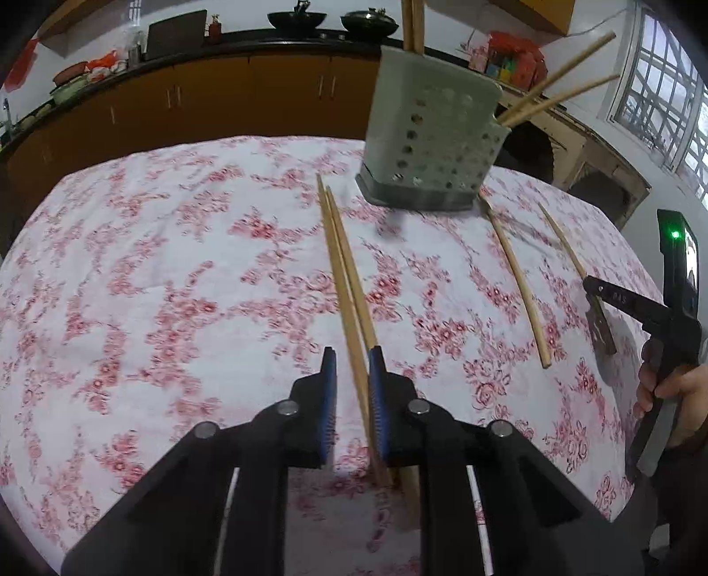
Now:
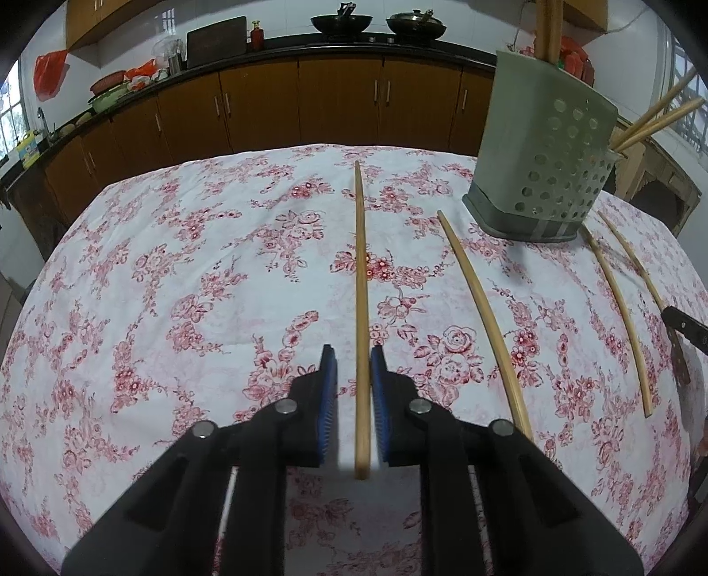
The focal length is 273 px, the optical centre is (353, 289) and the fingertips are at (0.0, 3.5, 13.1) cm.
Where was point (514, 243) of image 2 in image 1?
[396, 210]
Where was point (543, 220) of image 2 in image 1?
[424, 190]
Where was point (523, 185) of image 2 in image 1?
[397, 158]
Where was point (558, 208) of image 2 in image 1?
[439, 178]
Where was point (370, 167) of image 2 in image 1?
[280, 154]
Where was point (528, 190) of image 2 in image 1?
[404, 162]
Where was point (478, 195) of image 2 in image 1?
[364, 171]
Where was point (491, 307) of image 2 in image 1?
[353, 256]
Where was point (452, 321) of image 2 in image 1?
[317, 266]
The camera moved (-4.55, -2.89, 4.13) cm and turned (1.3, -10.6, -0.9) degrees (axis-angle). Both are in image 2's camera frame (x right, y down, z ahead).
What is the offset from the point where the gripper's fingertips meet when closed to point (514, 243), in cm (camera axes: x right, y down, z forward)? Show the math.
Match in image 1: (396, 210)
Lens distortion: too large to triangulate
Estimated depth ≈ 19.1 cm
Right of the camera ≈ 13.1 cm
Down from the camera ≈ -3.8 cm
Offset = (right, down, depth) − fingertips = (13.1, -3.8, 19.1) − (0.0, 3.5, 13.1) = (13.1, -7.3, 6.0) cm
Would the fingertips close on that exact spot? no
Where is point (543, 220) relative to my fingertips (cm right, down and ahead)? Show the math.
Match in image 1: (424, 190)
Lens distortion: too large to triangulate
Estimated depth ≈ 17.8 cm
Right of the camera ≈ 15.6 cm
Down from the camera ≈ -5.6 cm
Offset = (right, down, depth) − fingertips = (15.6, -5.6, 17.8) − (0.0, 3.5, 13.1) = (15.6, -9.1, 4.7) cm
Would the fingertips close on that exact spot? no
